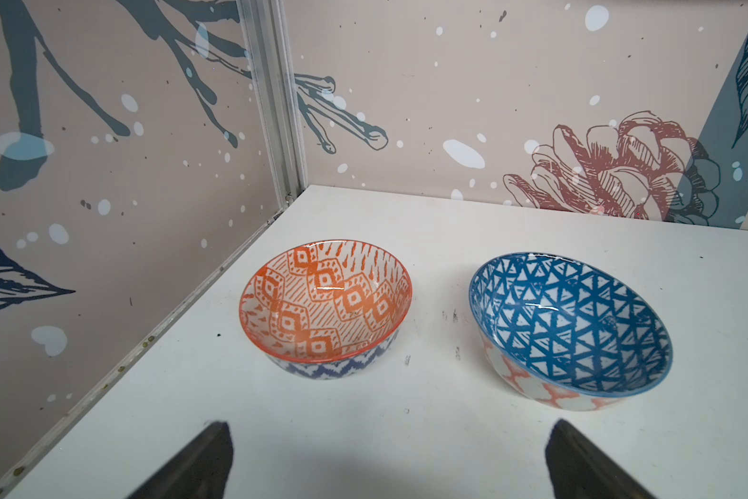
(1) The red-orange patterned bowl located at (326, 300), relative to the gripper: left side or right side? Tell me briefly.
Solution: For the red-orange patterned bowl, it's left.
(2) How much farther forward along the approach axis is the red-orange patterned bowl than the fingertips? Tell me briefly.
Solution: Approx. 16.4 cm.
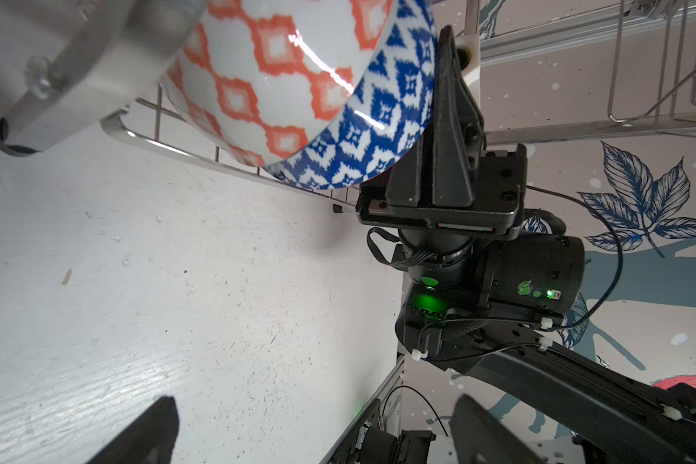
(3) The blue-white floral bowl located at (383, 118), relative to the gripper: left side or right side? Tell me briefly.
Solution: For the blue-white floral bowl, it's right.
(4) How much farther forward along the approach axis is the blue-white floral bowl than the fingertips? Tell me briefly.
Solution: Approx. 6.7 cm.
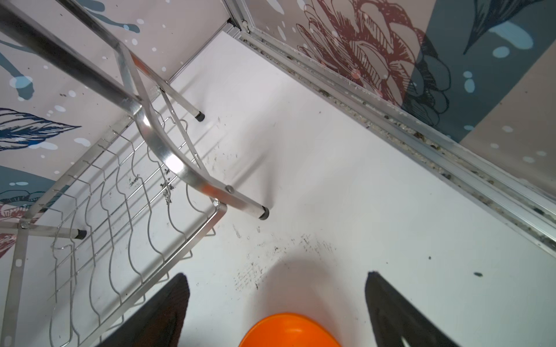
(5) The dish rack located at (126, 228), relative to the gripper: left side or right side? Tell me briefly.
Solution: For the dish rack, it's left.
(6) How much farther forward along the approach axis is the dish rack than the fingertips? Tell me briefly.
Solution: Approx. 20.5 cm.
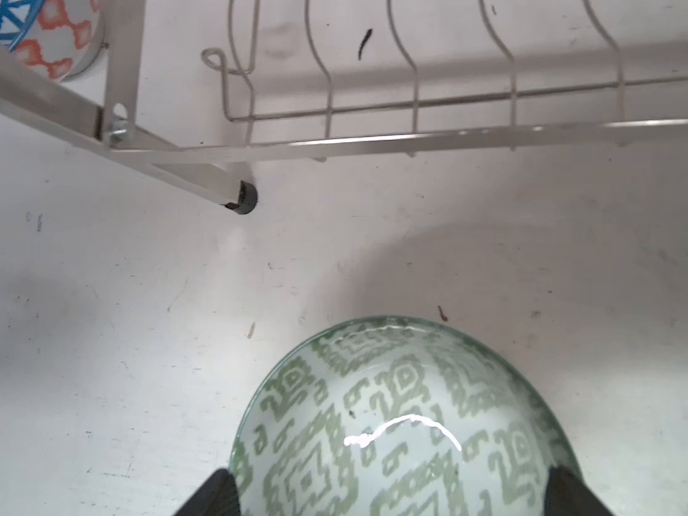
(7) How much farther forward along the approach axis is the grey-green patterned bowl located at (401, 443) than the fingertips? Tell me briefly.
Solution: Approx. 5.4 cm.
